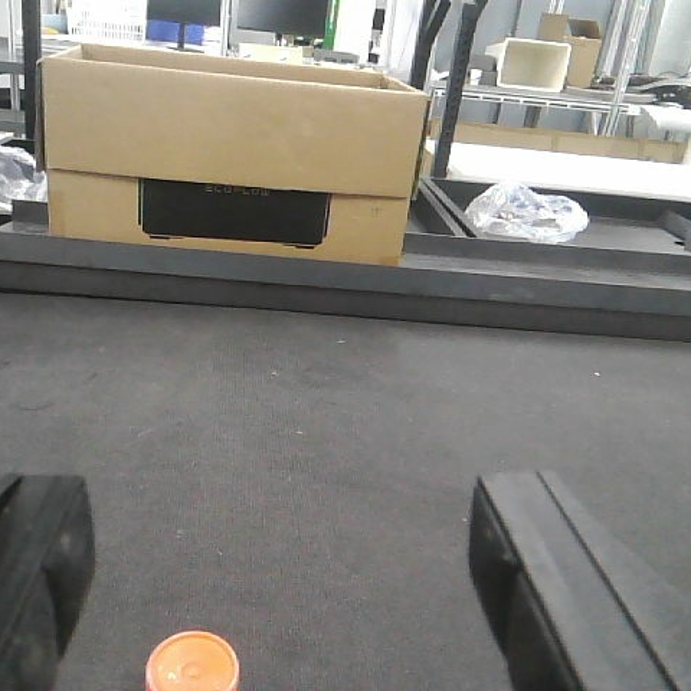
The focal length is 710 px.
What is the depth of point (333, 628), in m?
0.48
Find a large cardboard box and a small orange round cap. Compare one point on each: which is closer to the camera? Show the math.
Large cardboard box: at (177, 150), depth: about 86.1 cm
Small orange round cap: at (193, 661), depth: about 35.9 cm
Compare the depths: 35.9 < 86.1
Answer: small orange round cap
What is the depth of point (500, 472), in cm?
64.9
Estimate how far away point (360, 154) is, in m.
0.89
